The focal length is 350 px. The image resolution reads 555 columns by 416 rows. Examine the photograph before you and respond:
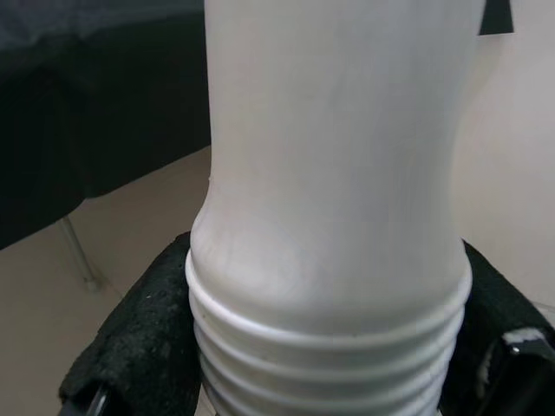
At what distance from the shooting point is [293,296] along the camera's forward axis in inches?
2.11

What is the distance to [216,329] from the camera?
0.191 feet

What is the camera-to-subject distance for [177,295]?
64 mm

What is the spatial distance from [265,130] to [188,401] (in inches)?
2.02

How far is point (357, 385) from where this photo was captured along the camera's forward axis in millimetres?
54

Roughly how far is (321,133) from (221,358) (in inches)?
1.59

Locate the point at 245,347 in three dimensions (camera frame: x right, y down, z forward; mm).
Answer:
(-5, 22, 56)

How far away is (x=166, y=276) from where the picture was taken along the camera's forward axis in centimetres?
6.7

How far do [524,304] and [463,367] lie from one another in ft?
0.05

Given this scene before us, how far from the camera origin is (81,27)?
6.02 inches

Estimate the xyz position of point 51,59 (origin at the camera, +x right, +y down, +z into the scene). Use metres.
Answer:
(-0.096, -0.062, 0.148)

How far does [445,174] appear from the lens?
0.06m

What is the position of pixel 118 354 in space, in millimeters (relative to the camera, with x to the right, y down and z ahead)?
(-25, 23, 54)

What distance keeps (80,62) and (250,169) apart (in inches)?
5.66

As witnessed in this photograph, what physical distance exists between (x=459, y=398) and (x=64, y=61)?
0.596 feet

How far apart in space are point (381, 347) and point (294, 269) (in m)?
0.02

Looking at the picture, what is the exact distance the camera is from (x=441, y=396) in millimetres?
67

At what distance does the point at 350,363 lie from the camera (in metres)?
0.05
